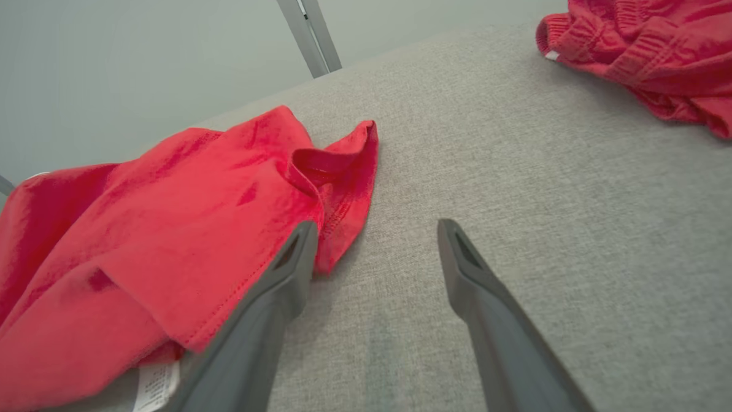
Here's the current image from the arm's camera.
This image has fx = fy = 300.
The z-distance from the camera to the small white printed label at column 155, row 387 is 0.15 m.
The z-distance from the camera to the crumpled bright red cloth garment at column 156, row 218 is 0.21 m.
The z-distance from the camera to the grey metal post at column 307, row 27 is 0.64 m.
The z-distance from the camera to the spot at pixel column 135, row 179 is 0.26 m.
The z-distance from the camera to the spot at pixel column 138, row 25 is 0.61 m.
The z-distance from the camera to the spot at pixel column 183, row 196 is 0.22 m.
